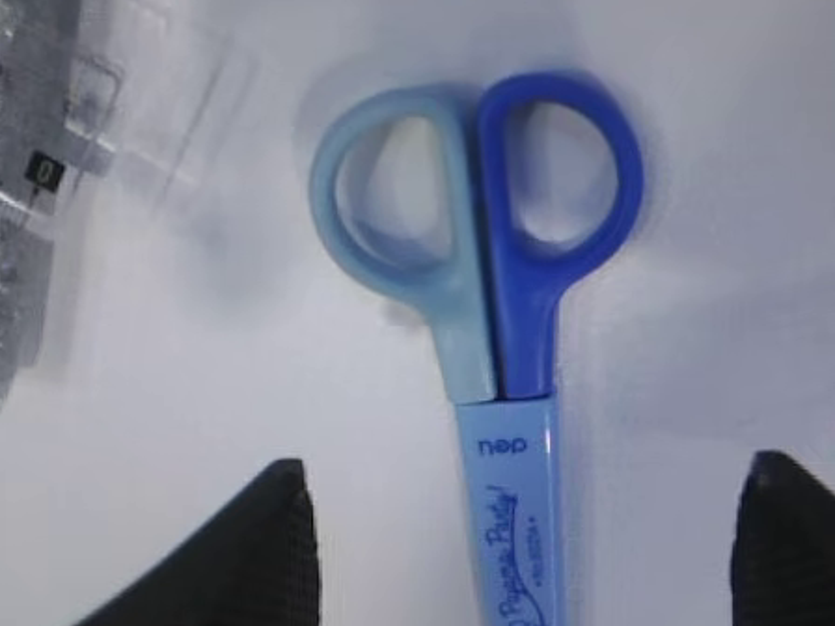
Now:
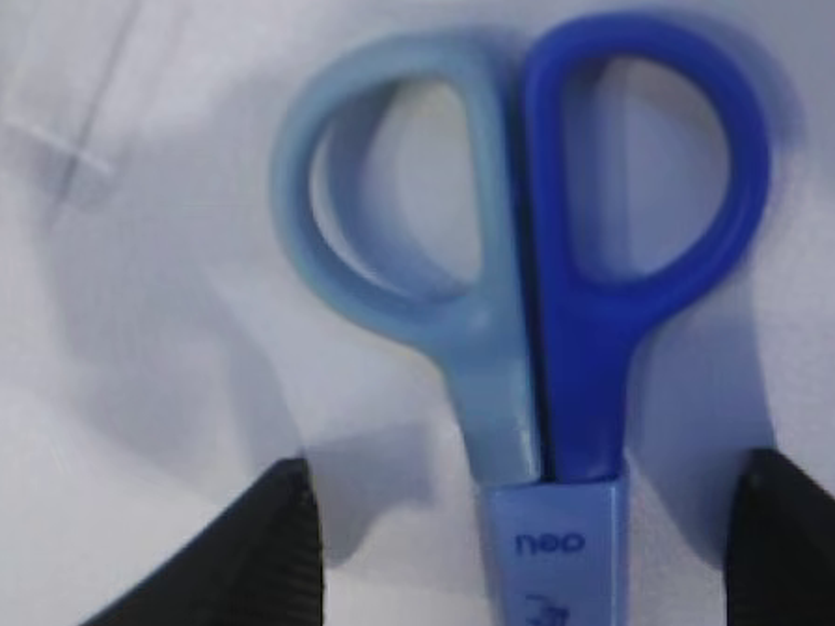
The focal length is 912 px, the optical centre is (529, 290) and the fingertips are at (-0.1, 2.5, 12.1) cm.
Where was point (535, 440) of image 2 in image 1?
[491, 370]
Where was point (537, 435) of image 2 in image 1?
[492, 366]
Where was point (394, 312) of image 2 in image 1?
[393, 278]
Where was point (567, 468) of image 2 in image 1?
[514, 389]
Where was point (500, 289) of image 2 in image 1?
[465, 262]
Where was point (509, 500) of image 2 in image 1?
[473, 414]
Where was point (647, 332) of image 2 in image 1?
[568, 289]
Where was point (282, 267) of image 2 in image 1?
[316, 246]
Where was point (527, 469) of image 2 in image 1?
[486, 391]
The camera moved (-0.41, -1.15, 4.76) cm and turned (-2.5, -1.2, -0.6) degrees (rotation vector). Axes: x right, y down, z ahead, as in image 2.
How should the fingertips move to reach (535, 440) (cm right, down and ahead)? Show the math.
In image 1: (491, 370)
Lens distortion: small
With the camera's turn undone = (491, 370) rotated by (2.5, 1.2, 0.6) degrees = (510, 330)
Disparity in y = 330 - 440 = -110 px
Pixels from centre = 330 - 290 = 40 px
Depth = (focal length · move down - pixels from centre · move ahead) / disparity = (912 · (-1.15) - 40 · 4.76) / (-110) = (-1048.8 - 190.4) / (-110) = -1239.2 / (-110) = 11.3 cm
Right of the camera = (x - centre x) · depth / focal length = (535 - 529) · 11.3 / 912 = 0.1 cm
Down from the camera = (y - centre y) · depth / focal length = (440 - 290) · 11.3 / 912 = 1.9 cm
From the fingertips = (right, down, depth) - fingertips = (0.1, 1.9, 11.3) - (-0.1, 2.5, 12.1) = (0.2, -0.6, -0.8) cm
Is that point where the fingertips would close? yes
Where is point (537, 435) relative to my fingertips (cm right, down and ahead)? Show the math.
In image 1: (492, 366)
Lens distortion: small
With the camera's turn undone = (492, 366) rotated by (2.5, 1.2, 0.6) degrees = (511, 326)
Disparity in y = 326 - 435 = -109 px
Pixels from centre = 326 - 290 = 36 px
Depth = (focal length · move down - pixels from centre · move ahead) / disparity = (912 · (-1.15) - 36 · 4.76) / (-109) = (-1048.8 - 171.36) / (-109) = -1220.16 / (-109) = 11.2 cm
Right of the camera = (x - centre x) · depth / focal length = (537 - 529) · 11.2 / 912 = 0.1 cm
Down from the camera = (y - centre y) · depth / focal length = (435 - 290) · 11.2 / 912 = 1.8 cm
From the fingertips = (right, down, depth) - fingertips = (0.1, 1.8, 11.2) - (-0.1, 2.5, 12.1) = (0.2, -0.7, -0.9) cm
Is that point where the fingertips would close? maybe
